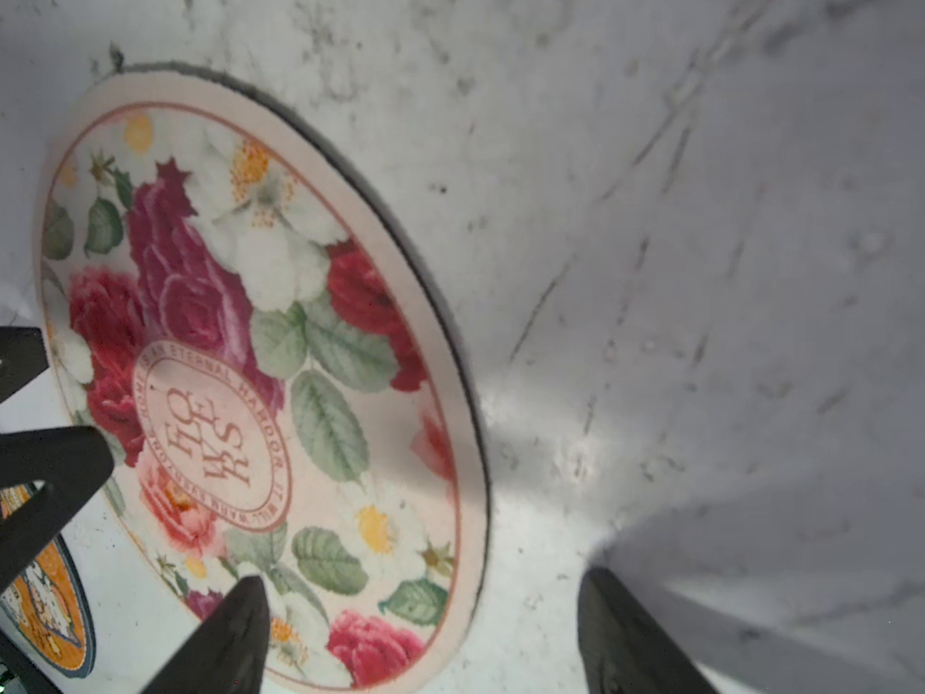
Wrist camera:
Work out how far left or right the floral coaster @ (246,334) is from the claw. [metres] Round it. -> It comes to 0.05 m to the left.
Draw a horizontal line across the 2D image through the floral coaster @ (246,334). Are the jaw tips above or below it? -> The jaw tips appear below the floral coaster @ (246,334) in the 2D image.
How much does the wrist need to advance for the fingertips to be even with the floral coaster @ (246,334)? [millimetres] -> 48 mm from the fingertips.
